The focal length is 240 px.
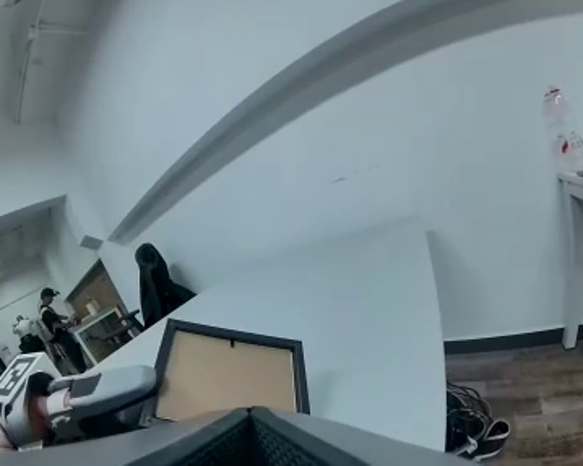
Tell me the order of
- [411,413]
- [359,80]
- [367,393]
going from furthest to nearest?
[359,80], [367,393], [411,413]

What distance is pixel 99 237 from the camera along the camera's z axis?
2.17 meters

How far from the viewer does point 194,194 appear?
1.59 metres

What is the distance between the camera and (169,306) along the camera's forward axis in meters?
1.64

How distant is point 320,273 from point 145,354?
1.984ft

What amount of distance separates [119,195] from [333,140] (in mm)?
1736

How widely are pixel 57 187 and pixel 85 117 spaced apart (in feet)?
2.80

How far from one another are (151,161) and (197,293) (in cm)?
108.0

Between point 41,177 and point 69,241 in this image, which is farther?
point 69,241

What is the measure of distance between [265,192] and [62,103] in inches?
99.86

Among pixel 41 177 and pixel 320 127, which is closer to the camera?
pixel 320 127

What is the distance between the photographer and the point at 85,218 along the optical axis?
210.6 cm

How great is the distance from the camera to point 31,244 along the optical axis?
147.44 inches

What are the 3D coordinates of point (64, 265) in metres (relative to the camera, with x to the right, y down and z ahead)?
(-4.405, 0.395, 3.628)

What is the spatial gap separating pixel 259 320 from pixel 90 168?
2421 mm

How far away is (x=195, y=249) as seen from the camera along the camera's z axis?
1739mm

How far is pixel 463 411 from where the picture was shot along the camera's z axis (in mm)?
718

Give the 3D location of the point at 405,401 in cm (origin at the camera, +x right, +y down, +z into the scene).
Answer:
(12.7, 16.9, 21.2)

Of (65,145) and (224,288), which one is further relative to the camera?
(65,145)

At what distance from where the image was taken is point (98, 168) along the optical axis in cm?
184.8

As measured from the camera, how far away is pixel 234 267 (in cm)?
159.8

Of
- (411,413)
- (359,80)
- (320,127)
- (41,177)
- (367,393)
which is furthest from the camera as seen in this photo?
(41,177)

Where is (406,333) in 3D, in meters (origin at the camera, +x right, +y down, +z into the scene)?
(0.168, 0.135, 0.320)
